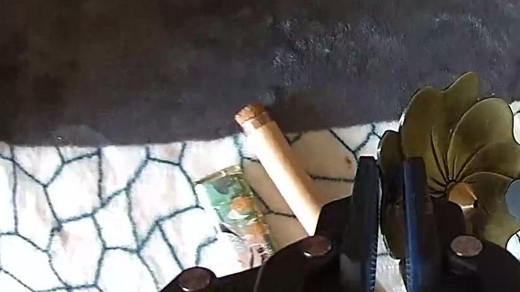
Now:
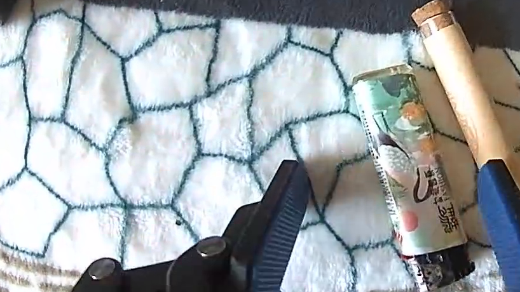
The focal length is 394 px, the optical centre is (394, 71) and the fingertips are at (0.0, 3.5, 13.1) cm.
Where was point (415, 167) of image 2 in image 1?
[248, 247]
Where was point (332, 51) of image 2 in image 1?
[180, 160]
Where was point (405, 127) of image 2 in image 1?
[236, 217]
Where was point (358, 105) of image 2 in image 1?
[203, 202]
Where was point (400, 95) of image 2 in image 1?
[229, 192]
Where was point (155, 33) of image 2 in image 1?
[60, 165]
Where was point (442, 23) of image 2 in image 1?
[257, 124]
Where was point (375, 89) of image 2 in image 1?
[209, 191]
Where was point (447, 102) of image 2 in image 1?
[274, 186]
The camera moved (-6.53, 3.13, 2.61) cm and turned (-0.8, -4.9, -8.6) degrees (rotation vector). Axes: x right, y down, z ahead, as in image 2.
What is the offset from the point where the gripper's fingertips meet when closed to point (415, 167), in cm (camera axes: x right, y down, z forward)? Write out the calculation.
In image 1: (248, 247)
Lens distortion: too large to triangulate
Depth ≈ 12.5 cm
Right of the camera = (x - centre x) × depth / focal length = (415 - 394) × 12.5 / 394 = 0.7 cm
Down from the camera = (y - centre y) × depth / focal length = (167 - 71) × 12.5 / 394 = 3.0 cm
From the fingertips = (right, down, depth) - fingertips = (0.7, 3.0, 12.5) - (0.0, 3.5, 13.1) = (0.7, -0.5, -0.6) cm
If I closed now, would that point be between the fingertips? yes
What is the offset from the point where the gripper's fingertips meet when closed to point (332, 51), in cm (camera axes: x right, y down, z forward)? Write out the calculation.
In image 1: (180, 160)
Lens distortion: too large to triangulate
Depth ≈ 13.6 cm
Right of the camera = (x - centre x) × depth / focal length = (332 - 394) × 13.6 / 394 = -2.1 cm
Down from the camera = (y - centre y) × depth / focal length = (51 - 71) × 13.6 / 394 = -0.7 cm
From the fingertips = (right, down, depth) - fingertips = (-2.1, -0.7, 13.6) - (0.0, 3.5, 13.1) = (-2.1, -4.2, 0.5) cm
If I closed now, would that point be between the fingertips? no
